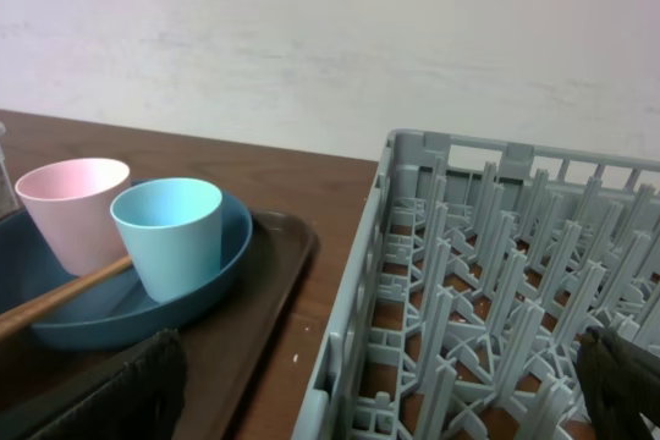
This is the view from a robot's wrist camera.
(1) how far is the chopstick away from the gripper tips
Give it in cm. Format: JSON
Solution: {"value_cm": 24.7}
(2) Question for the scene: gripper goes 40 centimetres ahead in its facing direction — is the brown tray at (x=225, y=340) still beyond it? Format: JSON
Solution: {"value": false}
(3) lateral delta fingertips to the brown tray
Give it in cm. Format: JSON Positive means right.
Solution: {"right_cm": -11.3}
